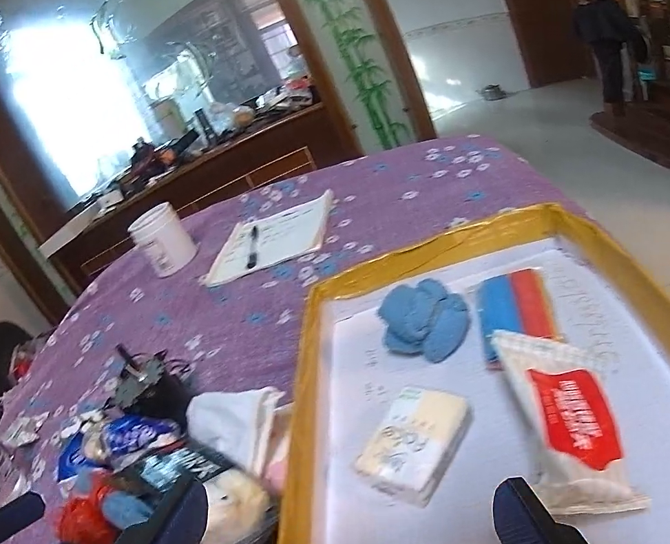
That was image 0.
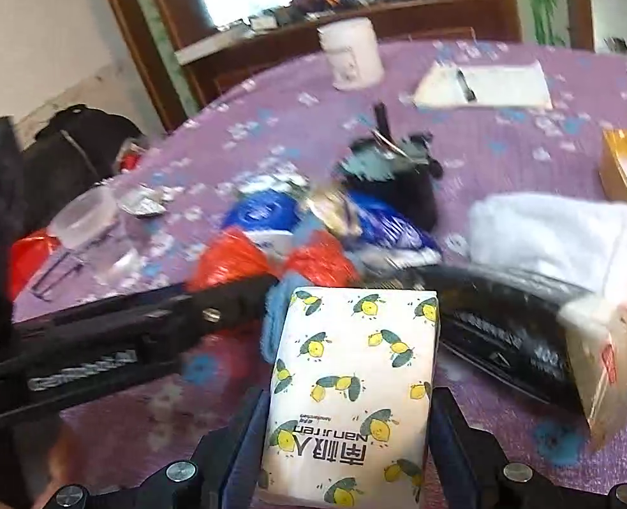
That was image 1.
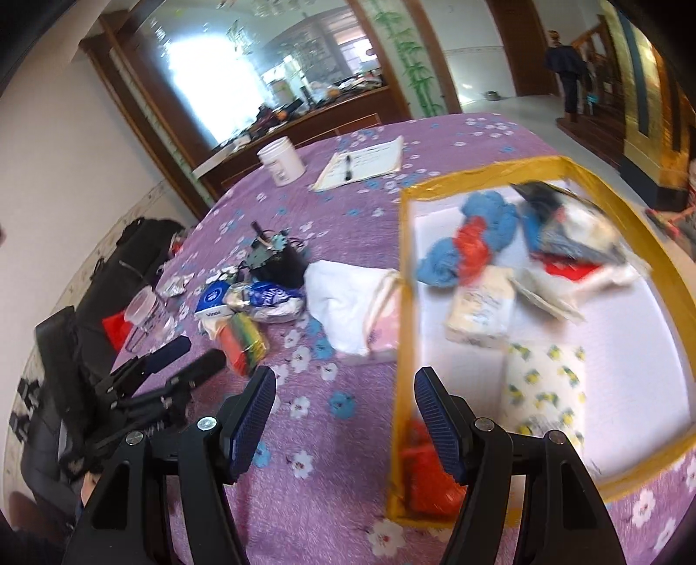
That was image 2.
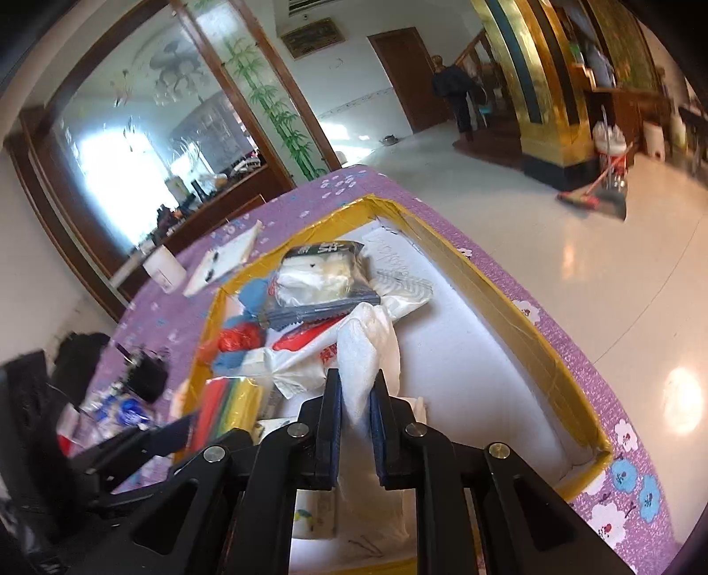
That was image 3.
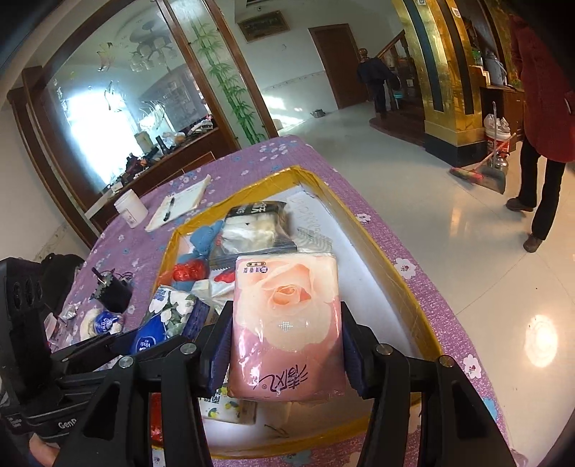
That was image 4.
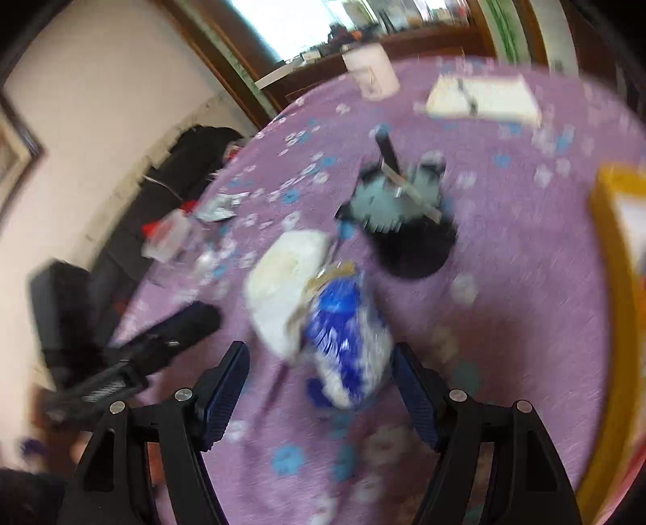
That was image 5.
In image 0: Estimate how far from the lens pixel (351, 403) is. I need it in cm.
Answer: It's roughly 28.7 cm from the lens.
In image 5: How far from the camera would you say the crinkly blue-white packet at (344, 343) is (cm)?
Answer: 11.1 cm, roughly.
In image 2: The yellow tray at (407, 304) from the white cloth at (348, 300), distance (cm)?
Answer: 4.4 cm or so.
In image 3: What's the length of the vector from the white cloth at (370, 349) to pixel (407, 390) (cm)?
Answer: Just about 6.6 cm.
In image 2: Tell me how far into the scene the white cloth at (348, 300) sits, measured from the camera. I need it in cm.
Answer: Close to 20.3 cm.
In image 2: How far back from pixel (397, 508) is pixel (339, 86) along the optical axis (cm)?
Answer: Pixel (339, 86) sits 90.3 cm further back.
